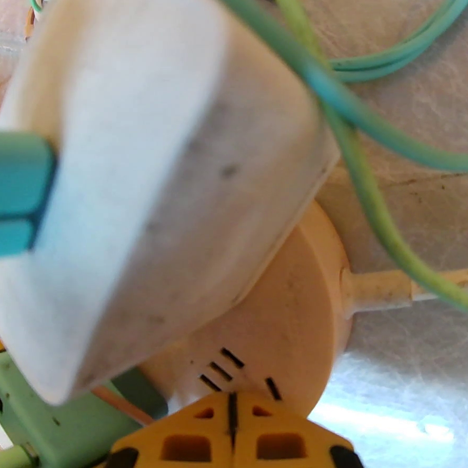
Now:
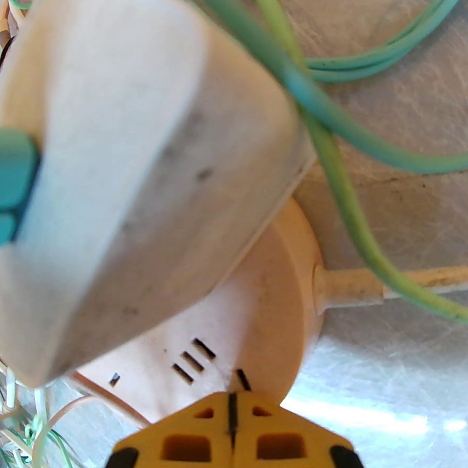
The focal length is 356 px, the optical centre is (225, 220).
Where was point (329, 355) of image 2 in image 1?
[347, 360]
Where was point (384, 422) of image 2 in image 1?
[399, 430]
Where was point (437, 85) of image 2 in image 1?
[455, 83]
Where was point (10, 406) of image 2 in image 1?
hidden
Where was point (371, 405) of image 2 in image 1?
[387, 412]
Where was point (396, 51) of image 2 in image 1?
[412, 50]
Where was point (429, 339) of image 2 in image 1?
[448, 346]
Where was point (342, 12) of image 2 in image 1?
[358, 12]
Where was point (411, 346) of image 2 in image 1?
[429, 352]
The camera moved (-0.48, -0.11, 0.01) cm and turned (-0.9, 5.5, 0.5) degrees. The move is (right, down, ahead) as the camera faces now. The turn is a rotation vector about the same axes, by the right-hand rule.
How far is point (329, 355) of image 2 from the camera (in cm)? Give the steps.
In image 1: (347, 360)
Lens distortion: too large to triangulate
Depth by eye ~ 10.7 cm
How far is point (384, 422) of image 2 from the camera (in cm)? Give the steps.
In image 1: (399, 430)
Lens distortion: too large to triangulate
Depth by eye ~ 9.9 cm
